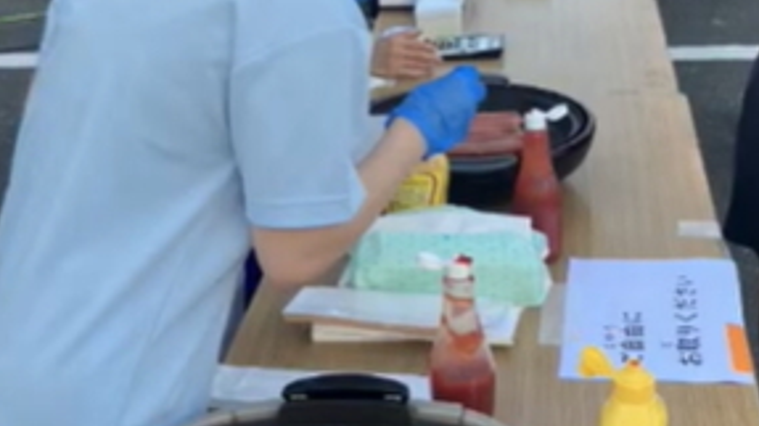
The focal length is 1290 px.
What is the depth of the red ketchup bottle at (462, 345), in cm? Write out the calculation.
Endpoints: (463, 256), (463, 408)
True span ≈ 19.8 cm
Span in pixels = 408 - 256 = 152 px
Depth = focal length * true span / span in pixels = 1290 * 19.8 / 152 = 168.0 cm
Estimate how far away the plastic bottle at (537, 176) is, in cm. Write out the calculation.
Endpoints: (547, 122), (547, 255)
True span ≈ 22.4 cm
Span in pixels = 255 - 122 = 133 px
Depth = focal length * true span / span in pixels = 1290 * 22.4 / 133 = 217.3 cm
